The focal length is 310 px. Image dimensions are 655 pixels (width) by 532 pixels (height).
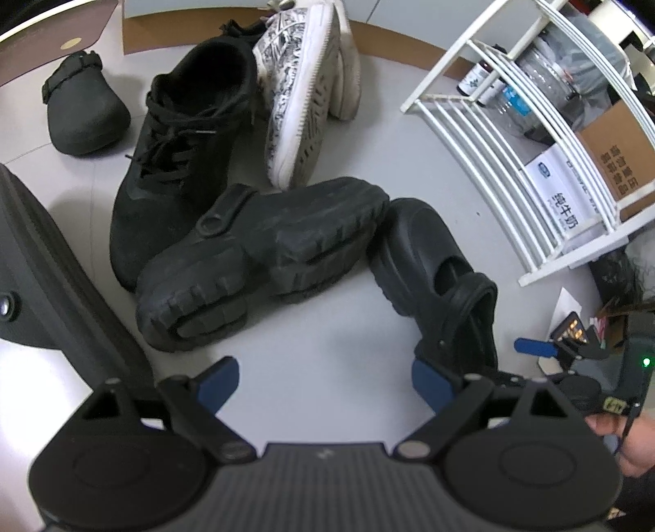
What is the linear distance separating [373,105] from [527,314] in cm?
47.3

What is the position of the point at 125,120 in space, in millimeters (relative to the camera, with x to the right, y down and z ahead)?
(-259, -223, 287)

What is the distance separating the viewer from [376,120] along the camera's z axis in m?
0.465

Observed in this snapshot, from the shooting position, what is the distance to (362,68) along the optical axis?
1.722ft

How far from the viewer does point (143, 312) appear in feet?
0.632

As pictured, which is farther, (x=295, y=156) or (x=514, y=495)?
(x=295, y=156)

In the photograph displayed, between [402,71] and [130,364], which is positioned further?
[402,71]

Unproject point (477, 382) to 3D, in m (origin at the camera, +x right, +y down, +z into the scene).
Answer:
(0.053, 0.031, 0.090)

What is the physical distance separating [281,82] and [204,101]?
8.9cm

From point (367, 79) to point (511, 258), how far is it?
45.8 cm

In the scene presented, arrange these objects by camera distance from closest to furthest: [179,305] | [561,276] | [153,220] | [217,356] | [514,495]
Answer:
[514,495], [179,305], [153,220], [217,356], [561,276]

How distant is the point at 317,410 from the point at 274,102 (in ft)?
1.109

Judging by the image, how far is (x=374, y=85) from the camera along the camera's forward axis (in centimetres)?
51.0

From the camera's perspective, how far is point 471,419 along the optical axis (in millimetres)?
72

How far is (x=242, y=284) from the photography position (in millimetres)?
216

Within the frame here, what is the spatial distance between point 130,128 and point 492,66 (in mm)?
564

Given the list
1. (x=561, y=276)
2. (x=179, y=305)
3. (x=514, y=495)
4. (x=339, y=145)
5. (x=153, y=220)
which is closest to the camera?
(x=514, y=495)

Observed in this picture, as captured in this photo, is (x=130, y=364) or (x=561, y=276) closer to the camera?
(x=130, y=364)

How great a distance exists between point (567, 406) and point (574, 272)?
2.568 ft

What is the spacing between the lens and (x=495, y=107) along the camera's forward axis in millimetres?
675

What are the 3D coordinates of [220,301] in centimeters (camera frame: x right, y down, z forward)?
(-7.9, 0.8, 22.2)

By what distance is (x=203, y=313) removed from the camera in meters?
0.217

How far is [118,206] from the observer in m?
0.224
